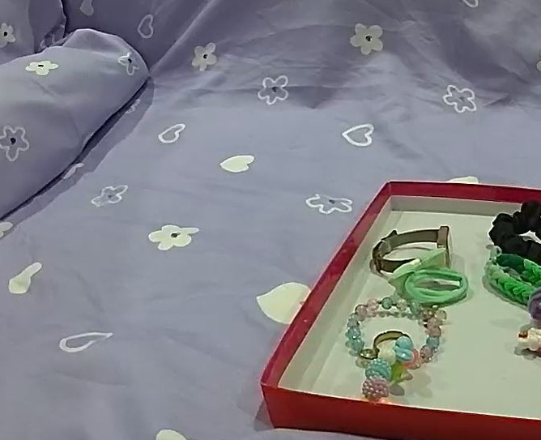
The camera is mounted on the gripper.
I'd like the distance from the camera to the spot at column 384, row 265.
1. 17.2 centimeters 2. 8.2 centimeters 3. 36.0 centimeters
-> 3
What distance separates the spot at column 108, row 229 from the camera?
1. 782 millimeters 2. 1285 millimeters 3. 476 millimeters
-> 3
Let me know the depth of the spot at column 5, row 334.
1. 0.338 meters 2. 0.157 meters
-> 1
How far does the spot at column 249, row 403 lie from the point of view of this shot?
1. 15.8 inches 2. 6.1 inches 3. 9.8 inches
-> 3
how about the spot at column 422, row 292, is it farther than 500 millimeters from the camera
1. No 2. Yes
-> 1
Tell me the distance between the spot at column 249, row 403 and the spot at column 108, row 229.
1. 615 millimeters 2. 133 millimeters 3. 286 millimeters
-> 3
